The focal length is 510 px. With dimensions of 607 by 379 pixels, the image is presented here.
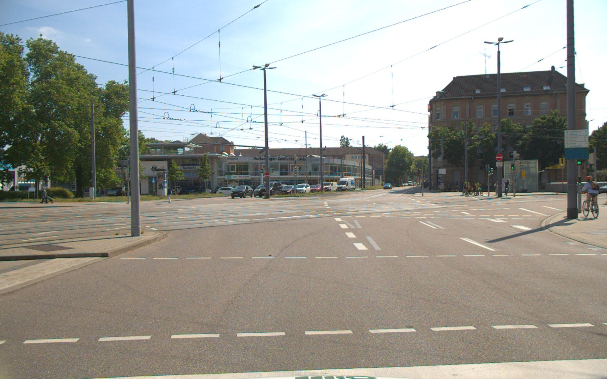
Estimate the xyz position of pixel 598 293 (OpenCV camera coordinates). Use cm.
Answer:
(428, 150, 752)

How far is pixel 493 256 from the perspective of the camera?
37.6ft

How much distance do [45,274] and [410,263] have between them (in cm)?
675

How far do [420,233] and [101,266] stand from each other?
1040cm

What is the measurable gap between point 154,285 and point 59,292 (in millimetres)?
1352

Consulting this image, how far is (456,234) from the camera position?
53.8 feet

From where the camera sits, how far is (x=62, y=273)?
344 inches

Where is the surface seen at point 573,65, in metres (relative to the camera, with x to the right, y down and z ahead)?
(11.83, -5.13, 22.78)

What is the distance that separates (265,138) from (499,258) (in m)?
45.7

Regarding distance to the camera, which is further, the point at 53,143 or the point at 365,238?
the point at 53,143

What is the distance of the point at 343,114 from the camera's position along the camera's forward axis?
3162cm

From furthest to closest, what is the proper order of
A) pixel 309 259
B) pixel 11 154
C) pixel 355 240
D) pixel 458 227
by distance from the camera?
pixel 11 154 → pixel 458 227 → pixel 355 240 → pixel 309 259

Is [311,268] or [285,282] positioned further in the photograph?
[311,268]

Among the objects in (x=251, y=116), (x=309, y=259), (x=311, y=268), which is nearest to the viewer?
(x=311, y=268)

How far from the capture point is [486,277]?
8.80m

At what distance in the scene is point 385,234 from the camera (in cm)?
1646

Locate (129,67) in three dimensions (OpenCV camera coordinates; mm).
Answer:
(-4961, -3132, 14126)

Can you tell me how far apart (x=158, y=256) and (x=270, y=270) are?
3.13m

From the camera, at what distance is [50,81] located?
64.5 meters

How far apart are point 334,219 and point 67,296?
15.4 meters

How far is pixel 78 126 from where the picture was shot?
6502cm

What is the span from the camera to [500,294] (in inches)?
290

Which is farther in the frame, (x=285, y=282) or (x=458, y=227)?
(x=458, y=227)
